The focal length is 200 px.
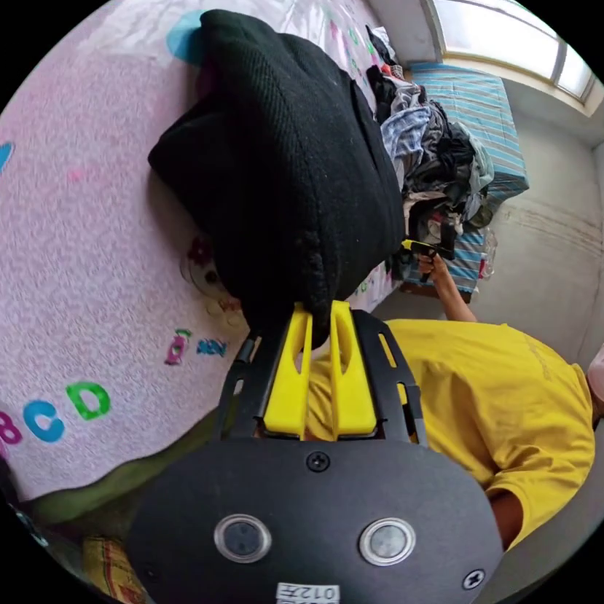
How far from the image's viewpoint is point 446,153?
0.66 meters

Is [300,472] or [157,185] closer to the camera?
[300,472]

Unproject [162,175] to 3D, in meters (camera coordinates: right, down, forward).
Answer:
(-0.129, -0.116, 0.141)

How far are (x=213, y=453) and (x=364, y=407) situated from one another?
0.171 ft

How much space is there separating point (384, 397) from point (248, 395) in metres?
0.05

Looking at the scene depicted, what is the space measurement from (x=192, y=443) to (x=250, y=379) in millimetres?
265

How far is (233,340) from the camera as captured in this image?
0.27 metres

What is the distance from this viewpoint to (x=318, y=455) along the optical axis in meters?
0.05

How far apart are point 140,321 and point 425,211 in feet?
4.17

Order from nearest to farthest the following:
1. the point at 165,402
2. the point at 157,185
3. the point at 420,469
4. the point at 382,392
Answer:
1. the point at 420,469
2. the point at 382,392
3. the point at 157,185
4. the point at 165,402

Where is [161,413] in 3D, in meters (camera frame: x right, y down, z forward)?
(-0.168, 0.129, 0.186)

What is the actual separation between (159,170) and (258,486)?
22.4 cm

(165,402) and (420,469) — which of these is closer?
(420,469)

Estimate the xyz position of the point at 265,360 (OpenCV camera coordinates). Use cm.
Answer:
(-1.6, 2.4, 8.3)

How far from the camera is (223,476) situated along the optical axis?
0.135ft

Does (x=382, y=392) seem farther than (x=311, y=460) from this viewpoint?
Yes

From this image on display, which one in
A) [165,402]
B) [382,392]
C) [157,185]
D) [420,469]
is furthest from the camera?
[165,402]

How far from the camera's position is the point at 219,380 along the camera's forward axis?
0.26m

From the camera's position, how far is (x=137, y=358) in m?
0.17

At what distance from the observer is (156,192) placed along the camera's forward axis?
0.486 feet

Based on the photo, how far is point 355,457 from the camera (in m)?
0.04

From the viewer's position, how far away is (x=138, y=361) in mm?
165

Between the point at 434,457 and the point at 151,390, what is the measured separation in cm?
25.3
